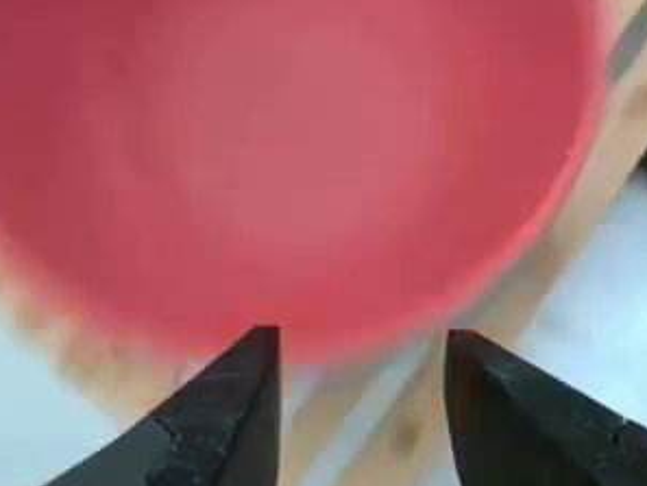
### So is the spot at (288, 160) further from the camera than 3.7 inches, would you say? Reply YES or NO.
YES

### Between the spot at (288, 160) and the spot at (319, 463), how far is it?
4 inches

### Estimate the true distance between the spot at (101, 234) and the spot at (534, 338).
11 inches

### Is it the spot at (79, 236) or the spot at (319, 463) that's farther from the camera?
the spot at (319, 463)

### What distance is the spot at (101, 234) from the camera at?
7 inches

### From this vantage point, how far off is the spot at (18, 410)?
17 inches

